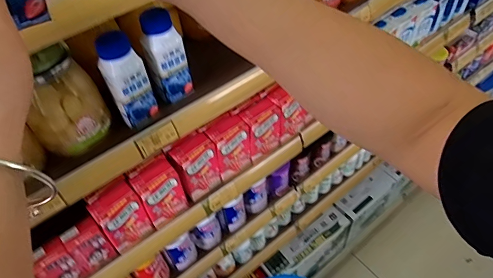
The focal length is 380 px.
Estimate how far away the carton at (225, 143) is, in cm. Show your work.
Edge pixels: (221, 117), (241, 171)
True size ≈ 10.3 cm
Apparent size = √((241 − 221)² + (171 − 117)²) = 58 px
Depth = focal length × true size ÷ apparent size = 380 × 10.3 ÷ 58 = 67.5 cm
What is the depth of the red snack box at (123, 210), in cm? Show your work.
Edge pixels: (100, 189), (138, 242)
True size ≈ 10.3 cm
Apparent size = √((138 − 100)² + (242 − 189)²) = 65 px
Depth = focal length × true size ÷ apparent size = 380 × 10.3 ÷ 65 = 60.2 cm
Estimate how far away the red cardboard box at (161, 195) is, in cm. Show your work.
Edge pixels: (144, 164), (175, 217)
True size ≈ 10.0 cm
Apparent size = √((175 − 144)² + (217 − 164)²) = 61 px
Depth = focal length × true size ÷ apparent size = 380 × 10.0 ÷ 61 = 62.3 cm
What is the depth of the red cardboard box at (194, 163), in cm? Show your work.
Edge pixels: (185, 137), (211, 190)
True size ≈ 10.2 cm
Apparent size = √((211 − 185)² + (190 − 137)²) = 59 px
Depth = focal length × true size ÷ apparent size = 380 × 10.2 ÷ 59 = 65.7 cm
